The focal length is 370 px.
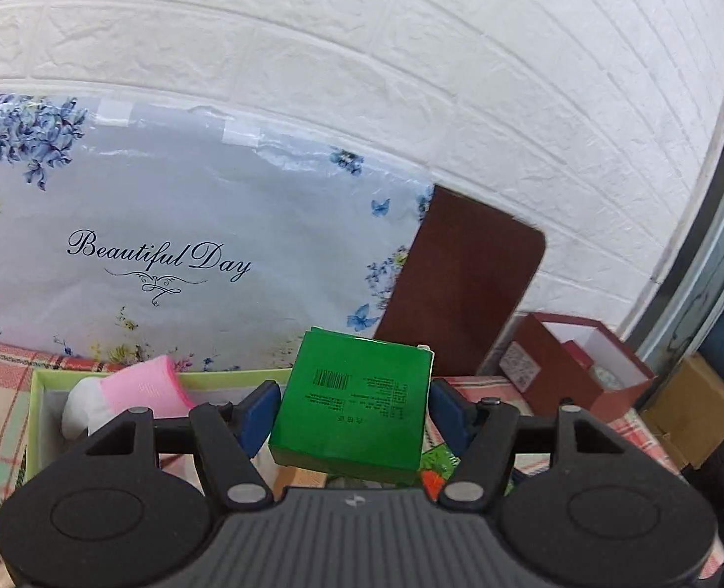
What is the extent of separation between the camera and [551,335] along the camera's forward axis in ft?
1.562

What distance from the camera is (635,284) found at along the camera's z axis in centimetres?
64.9

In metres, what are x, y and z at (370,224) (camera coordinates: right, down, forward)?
(0.008, -0.065, 0.337)

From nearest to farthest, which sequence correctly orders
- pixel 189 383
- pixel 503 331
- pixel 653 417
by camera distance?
1. pixel 189 383
2. pixel 503 331
3. pixel 653 417

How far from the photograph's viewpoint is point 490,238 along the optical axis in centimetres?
39.9

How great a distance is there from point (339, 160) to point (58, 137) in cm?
23.7

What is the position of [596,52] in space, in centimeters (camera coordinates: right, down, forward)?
(29.7, -30.4, 31.7)

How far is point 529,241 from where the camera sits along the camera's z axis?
0.425 m

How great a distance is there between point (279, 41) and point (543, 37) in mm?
280

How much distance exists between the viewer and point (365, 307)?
0.391m

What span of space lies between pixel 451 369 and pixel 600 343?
384 millimetres

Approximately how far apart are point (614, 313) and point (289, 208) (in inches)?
29.06

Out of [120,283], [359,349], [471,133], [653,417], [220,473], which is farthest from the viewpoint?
[653,417]

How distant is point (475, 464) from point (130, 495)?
0.226ft

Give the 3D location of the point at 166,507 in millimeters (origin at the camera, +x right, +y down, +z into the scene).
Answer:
(-35, 38, 51)

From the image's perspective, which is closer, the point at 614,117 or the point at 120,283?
the point at 120,283

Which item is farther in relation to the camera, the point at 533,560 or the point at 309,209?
the point at 309,209

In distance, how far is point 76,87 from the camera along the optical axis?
0.192 m

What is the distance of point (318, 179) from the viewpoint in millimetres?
296

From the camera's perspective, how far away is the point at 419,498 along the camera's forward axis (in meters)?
0.058

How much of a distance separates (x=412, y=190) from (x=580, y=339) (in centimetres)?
53.5

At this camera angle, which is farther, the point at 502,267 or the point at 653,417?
the point at 653,417

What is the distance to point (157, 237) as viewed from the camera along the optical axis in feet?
0.885
